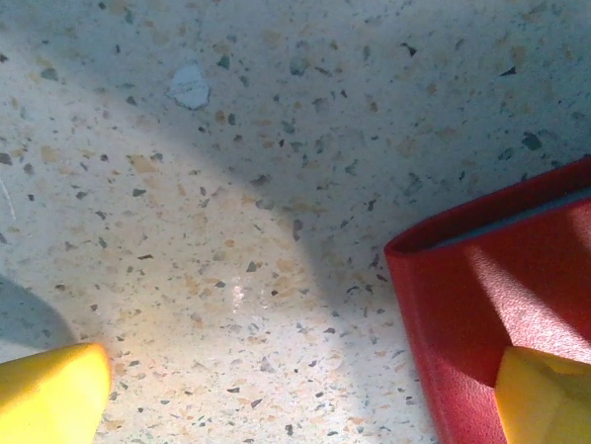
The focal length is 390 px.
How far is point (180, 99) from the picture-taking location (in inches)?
2.94

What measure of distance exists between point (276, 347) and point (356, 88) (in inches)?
2.55

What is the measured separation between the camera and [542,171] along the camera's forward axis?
8.6cm

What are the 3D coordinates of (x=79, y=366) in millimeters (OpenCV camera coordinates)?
(-46, 31, 81)

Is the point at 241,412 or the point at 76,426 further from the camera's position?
the point at 241,412

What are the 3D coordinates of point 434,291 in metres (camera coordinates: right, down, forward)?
(0.030, 0.015, 0.083)

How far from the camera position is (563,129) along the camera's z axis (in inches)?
3.27

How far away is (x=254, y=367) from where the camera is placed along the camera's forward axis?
100 millimetres

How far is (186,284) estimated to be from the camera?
0.09 m

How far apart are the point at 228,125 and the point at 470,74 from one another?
50mm

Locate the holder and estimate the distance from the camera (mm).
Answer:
(490,286), 84 mm

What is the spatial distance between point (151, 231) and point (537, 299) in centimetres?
8.7

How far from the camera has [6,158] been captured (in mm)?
76

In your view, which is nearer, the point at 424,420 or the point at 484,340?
the point at 484,340

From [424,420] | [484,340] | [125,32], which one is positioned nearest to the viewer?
[125,32]

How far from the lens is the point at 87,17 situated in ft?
0.22

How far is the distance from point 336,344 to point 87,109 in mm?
78

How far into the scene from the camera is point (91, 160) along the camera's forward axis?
3.05 inches
